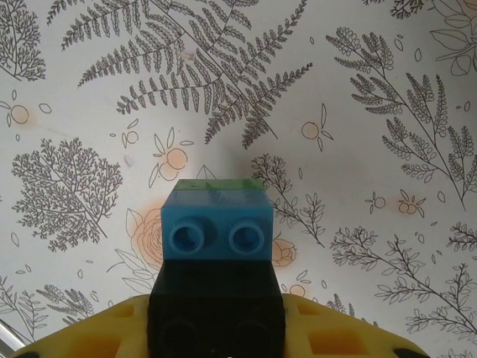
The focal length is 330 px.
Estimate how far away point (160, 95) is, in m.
0.158
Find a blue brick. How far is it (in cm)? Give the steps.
Location: (207, 223)
Edge pixels: (162, 224), (272, 224)
Apparent span = 272 − 162 = 110 px
Actual span ≈ 3.0 cm
Distance = focal length × actual span ÷ apparent span = 330 × 3.0 ÷ 110 = 9.0 cm
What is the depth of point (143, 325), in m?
0.073
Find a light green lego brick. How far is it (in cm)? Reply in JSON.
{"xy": [248, 184], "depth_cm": 11.9}
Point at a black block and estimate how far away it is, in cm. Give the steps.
Location: (217, 327)
Edge pixels: (148, 325), (284, 325)
Apparent span = 284 − 148 = 136 px
Actual span ≈ 3.1 cm
Distance = focal length × actual span ÷ apparent span = 330 × 3.1 ÷ 136 = 7.5 cm
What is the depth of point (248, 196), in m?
0.101
